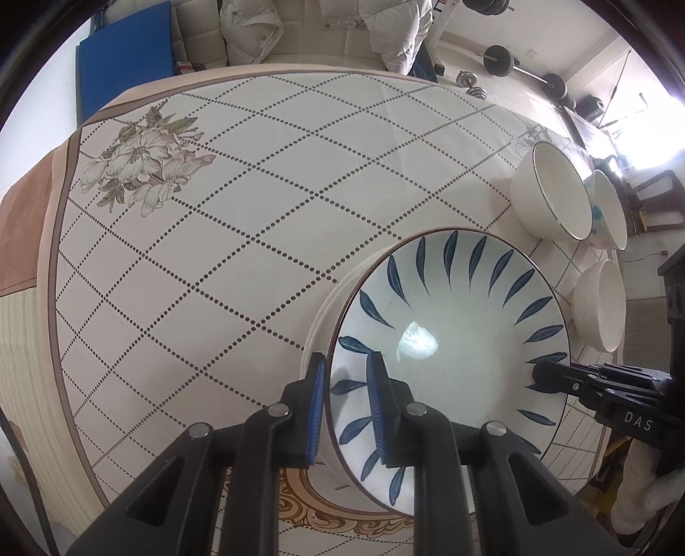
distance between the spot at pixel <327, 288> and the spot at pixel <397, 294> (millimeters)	73
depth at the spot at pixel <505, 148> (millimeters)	243
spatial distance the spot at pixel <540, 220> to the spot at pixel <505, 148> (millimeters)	115
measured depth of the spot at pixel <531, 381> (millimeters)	149
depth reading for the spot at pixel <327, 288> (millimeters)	199
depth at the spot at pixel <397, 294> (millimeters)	138
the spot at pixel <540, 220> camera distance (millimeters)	200
